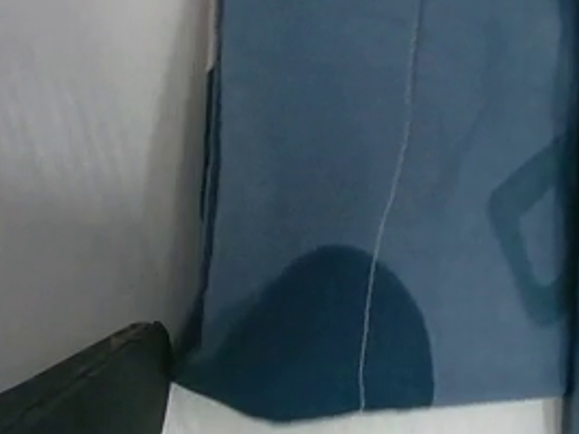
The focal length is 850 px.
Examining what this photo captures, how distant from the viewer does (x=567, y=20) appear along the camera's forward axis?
198mm

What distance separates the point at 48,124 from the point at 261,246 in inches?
1.70

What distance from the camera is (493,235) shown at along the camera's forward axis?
193 mm

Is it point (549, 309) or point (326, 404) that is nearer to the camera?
point (326, 404)

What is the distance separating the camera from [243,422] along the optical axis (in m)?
0.161

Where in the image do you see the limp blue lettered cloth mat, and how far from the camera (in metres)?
(408, 31), 0.171 metres

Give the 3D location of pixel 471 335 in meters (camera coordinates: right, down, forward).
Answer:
(0.042, 0.027, 0.193)

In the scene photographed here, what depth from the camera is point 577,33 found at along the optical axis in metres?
0.202

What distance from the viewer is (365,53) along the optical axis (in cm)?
16.5

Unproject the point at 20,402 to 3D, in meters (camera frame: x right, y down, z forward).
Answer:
(-0.032, 0.023, 0.107)

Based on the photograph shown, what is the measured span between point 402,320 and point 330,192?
35mm

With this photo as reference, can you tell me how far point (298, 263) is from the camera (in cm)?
16.3

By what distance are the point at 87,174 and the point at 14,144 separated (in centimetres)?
1.2

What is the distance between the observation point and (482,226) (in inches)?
7.50

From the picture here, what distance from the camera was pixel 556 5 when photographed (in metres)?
0.196

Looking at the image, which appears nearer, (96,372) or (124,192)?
(96,372)

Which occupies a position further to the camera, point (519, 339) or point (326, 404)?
point (519, 339)

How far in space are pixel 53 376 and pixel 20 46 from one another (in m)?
0.049
